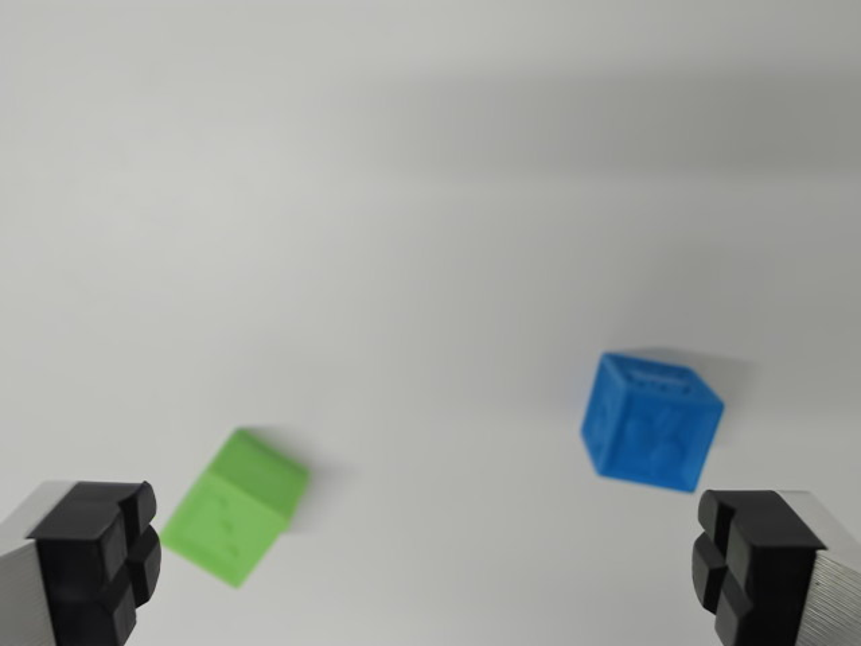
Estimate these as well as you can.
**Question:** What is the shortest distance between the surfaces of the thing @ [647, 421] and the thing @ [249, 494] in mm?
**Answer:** 169

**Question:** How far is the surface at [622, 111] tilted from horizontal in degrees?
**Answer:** 0

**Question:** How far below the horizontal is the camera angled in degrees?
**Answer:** 74

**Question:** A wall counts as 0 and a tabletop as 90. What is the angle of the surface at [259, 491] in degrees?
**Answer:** 1

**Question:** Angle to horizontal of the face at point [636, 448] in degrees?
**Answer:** 4

